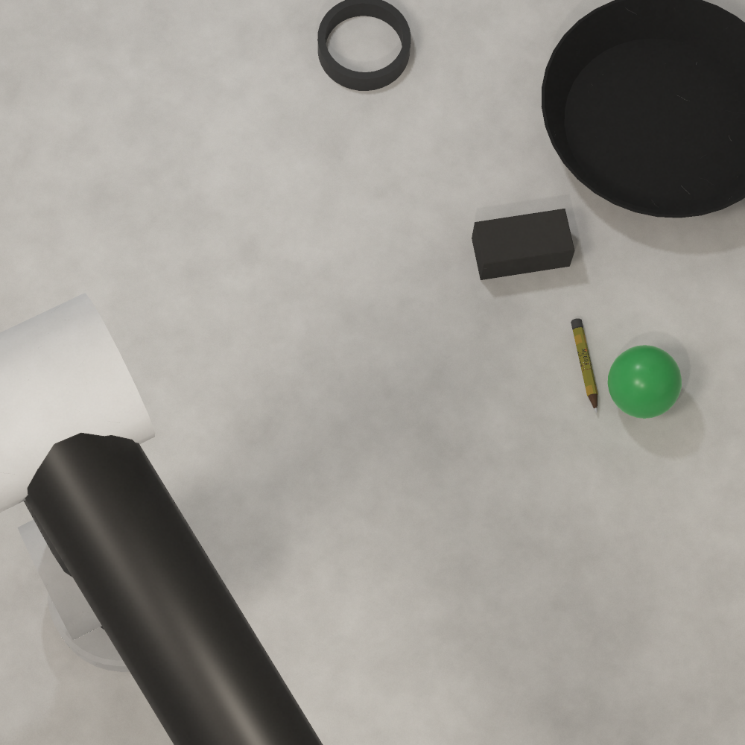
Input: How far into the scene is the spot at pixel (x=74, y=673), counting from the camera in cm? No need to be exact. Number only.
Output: 164
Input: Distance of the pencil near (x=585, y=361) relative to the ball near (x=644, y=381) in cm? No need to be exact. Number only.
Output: 8
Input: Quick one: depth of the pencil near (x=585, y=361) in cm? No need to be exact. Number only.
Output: 174
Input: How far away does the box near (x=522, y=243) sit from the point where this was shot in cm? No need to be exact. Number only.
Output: 175
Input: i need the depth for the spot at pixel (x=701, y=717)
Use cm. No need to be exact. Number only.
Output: 164
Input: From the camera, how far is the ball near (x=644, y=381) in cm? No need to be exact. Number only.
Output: 168
